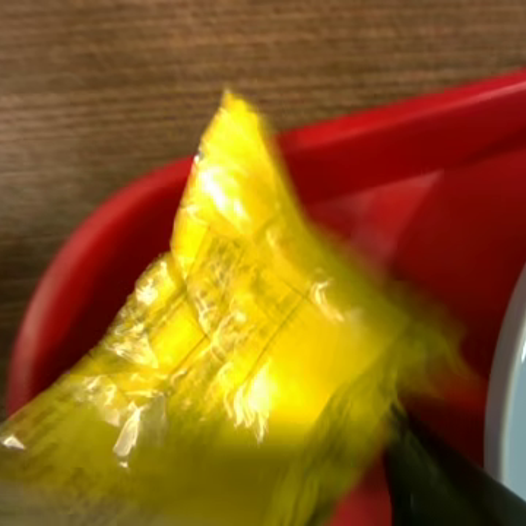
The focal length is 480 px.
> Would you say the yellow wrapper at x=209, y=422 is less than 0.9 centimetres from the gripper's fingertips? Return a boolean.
False
